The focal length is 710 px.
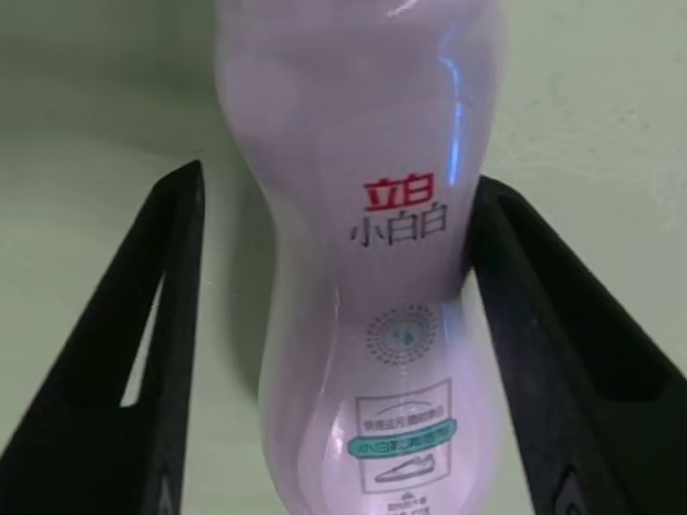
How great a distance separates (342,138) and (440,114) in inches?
0.60

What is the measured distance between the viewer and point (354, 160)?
0.099 metres

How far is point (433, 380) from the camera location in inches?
4.77

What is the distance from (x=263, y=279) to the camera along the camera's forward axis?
0.150 m

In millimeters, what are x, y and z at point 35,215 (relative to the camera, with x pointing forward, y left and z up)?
(134, 61, 8)

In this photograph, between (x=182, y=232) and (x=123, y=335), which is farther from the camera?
(x=182, y=232)

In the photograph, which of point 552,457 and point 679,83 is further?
point 679,83

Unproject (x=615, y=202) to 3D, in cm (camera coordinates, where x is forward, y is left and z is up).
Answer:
(15.3, -5.7, 1.2)

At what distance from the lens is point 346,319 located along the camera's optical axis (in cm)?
11.7

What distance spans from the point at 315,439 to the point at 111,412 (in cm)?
5.1

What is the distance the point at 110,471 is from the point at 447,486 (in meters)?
0.078

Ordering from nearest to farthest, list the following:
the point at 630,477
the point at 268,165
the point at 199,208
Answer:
the point at 630,477 → the point at 268,165 → the point at 199,208

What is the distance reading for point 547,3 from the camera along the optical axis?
12.7cm

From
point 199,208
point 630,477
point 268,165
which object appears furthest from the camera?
point 199,208

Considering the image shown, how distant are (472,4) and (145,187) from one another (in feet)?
0.229

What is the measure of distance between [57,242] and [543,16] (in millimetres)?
103

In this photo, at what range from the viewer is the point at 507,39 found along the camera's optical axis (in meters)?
0.130

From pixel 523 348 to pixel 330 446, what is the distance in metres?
0.040

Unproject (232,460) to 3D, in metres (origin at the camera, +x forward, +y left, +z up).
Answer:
(0.179, 0.029, -0.051)

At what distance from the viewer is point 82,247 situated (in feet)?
0.456

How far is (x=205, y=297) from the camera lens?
0.150 m

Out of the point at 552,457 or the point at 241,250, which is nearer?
the point at 552,457

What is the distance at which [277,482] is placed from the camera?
5.68 inches
